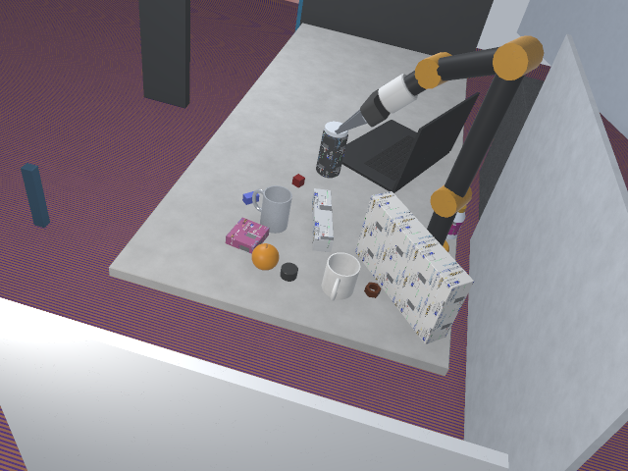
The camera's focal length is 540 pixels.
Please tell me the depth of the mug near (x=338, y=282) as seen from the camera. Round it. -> ~1.2 meters
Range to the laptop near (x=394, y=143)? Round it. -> ~1.7 meters
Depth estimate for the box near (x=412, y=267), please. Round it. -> ~1.1 meters
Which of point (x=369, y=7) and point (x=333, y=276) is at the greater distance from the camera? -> Point (x=369, y=7)
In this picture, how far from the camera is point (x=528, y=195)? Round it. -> ~2.1 meters
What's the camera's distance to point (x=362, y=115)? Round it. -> ~1.3 meters
